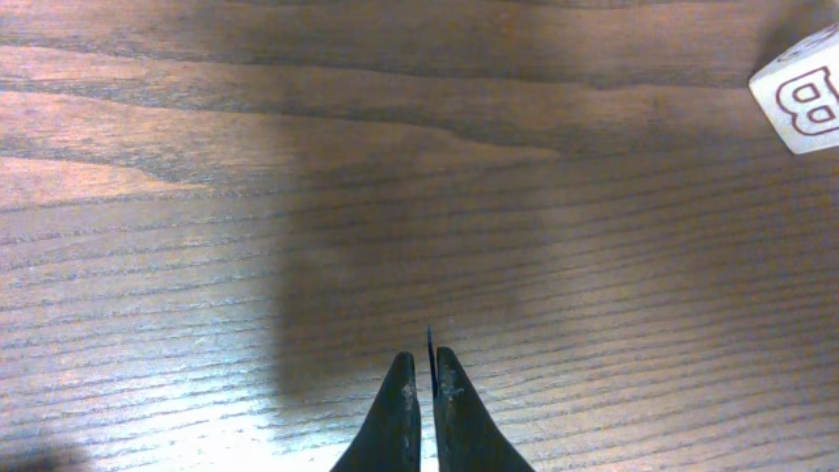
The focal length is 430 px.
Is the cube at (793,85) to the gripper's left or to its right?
right

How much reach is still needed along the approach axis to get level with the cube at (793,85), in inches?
2.5

